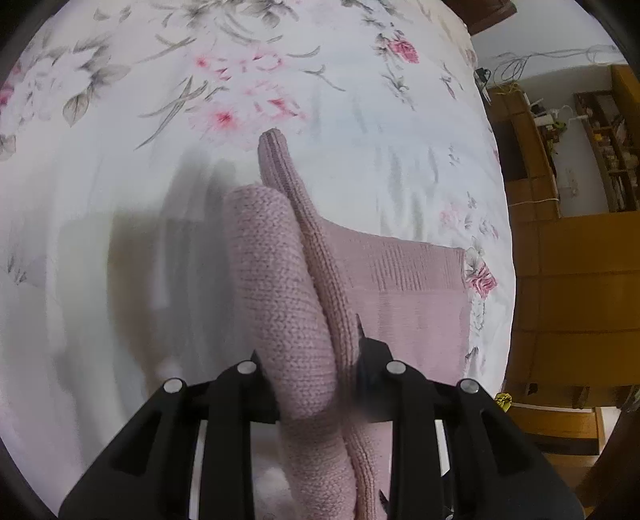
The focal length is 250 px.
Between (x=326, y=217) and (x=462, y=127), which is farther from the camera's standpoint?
(x=462, y=127)

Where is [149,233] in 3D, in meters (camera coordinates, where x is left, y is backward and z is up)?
(0.124, -0.144, 0.022)

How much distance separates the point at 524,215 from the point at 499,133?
71.2cm

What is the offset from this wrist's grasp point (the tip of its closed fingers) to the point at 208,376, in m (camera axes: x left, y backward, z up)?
(0.088, -0.031, -0.053)

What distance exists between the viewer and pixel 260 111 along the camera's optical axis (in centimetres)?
20.2

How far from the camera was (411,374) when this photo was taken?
0.07 m

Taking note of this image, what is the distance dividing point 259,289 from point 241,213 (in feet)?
0.10

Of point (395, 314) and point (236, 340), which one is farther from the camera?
point (395, 314)

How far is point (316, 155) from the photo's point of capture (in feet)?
0.80

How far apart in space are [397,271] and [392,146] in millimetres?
183

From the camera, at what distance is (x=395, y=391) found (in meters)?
0.07

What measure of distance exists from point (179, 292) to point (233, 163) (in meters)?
0.11

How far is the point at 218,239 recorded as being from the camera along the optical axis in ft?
0.58

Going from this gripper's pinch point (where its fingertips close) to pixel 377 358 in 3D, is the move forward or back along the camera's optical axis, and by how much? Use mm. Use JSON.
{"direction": "back", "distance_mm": 46}

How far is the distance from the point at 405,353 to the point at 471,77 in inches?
48.34

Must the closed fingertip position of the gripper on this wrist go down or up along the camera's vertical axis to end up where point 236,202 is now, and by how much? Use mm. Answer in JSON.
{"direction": "up", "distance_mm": 58}

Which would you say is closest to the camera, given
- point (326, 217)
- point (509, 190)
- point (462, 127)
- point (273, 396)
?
point (273, 396)

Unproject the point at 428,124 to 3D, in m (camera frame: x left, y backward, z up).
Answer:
(-0.204, -0.386, 0.266)

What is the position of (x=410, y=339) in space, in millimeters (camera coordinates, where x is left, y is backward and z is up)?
(-121, -312, -104)

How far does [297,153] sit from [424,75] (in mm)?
458

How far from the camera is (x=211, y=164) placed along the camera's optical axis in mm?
175

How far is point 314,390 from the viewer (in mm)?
74

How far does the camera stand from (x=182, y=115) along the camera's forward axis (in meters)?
0.16

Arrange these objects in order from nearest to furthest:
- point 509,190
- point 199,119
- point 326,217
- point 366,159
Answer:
point 199,119, point 326,217, point 366,159, point 509,190

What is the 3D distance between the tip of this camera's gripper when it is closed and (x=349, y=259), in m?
0.14

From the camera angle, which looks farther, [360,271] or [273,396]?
[360,271]

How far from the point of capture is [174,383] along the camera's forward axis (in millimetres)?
66
